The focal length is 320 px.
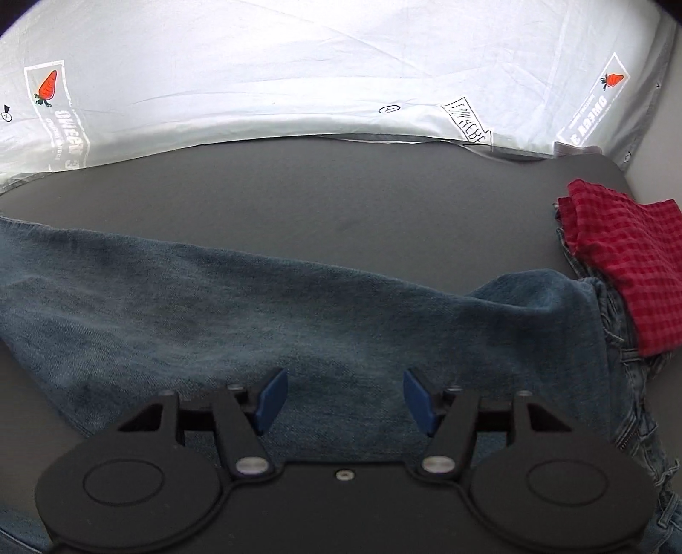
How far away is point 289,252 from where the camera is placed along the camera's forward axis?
26.5 cm

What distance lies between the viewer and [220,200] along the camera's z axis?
0.299m

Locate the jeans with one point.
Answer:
(264, 307)

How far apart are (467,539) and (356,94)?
0.411 m

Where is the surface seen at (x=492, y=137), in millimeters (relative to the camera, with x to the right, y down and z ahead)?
(225, -248, 417)

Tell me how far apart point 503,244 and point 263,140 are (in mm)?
327

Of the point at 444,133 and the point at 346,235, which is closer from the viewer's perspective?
the point at 346,235

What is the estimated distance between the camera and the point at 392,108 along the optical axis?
1.181ft

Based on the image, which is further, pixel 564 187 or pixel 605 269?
pixel 564 187

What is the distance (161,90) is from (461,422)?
0.420 metres

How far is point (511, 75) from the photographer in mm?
310

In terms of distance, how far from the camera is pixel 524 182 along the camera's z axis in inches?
15.74

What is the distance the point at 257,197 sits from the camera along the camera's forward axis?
1.003 feet

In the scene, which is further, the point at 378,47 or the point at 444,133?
the point at 444,133

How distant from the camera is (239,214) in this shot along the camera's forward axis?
28.9 cm

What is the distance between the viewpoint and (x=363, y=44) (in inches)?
10.50

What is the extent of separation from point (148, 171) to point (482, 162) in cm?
46.4

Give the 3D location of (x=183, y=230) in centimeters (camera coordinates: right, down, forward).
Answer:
(-15.9, -6.2, 27.0)

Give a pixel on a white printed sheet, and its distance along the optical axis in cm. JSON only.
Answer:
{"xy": [299, 73], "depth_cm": 29.2}

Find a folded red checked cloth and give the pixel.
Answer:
[627, 264]
